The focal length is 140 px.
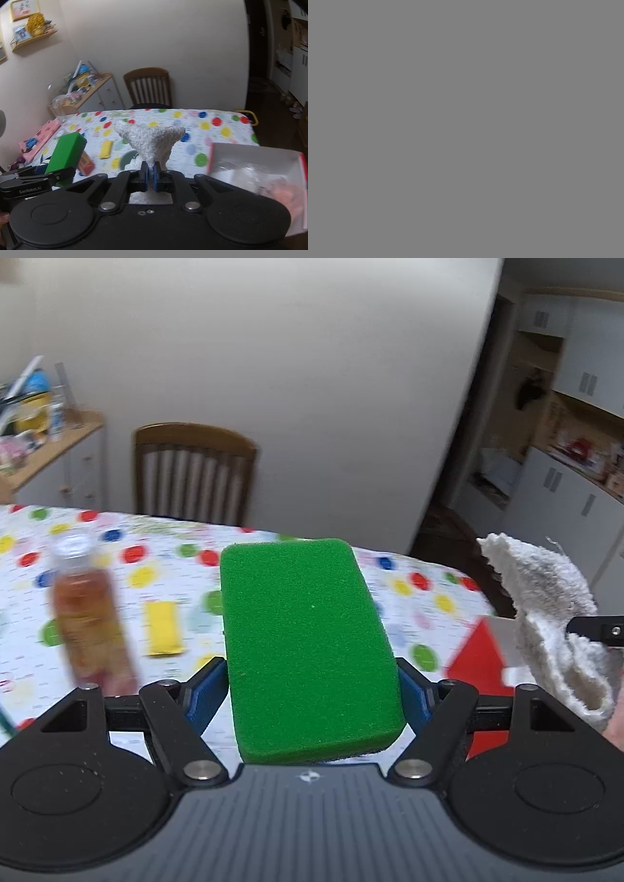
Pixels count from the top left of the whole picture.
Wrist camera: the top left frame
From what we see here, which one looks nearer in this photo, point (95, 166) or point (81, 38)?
point (95, 166)

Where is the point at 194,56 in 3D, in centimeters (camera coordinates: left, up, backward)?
(-34.5, 59.5, -100.5)

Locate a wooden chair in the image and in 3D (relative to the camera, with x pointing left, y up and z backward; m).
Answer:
(148, 86), at (0.025, 0.403, -1.261)

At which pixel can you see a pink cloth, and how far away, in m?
[40, 136], 0.748 m

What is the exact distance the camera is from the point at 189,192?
7.5cm

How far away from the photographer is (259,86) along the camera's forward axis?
188.8 centimetres

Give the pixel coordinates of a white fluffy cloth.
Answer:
(150, 140)

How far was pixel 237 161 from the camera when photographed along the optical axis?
0.318 m

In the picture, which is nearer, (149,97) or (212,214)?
(212,214)

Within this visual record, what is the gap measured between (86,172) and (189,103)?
111.5 centimetres

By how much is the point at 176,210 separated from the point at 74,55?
1573mm

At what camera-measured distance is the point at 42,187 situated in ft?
0.426

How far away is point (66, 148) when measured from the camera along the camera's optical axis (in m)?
0.211

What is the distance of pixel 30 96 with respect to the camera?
766 mm

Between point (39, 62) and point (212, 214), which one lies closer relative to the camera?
point (212, 214)

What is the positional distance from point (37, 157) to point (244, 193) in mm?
881

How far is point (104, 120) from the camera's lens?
0.701m

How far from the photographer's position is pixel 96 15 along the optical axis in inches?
34.66

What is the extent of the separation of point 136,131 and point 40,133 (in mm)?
997

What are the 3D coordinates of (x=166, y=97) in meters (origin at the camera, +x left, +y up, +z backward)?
(-0.136, 0.297, -1.231)

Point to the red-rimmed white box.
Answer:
[250,159]
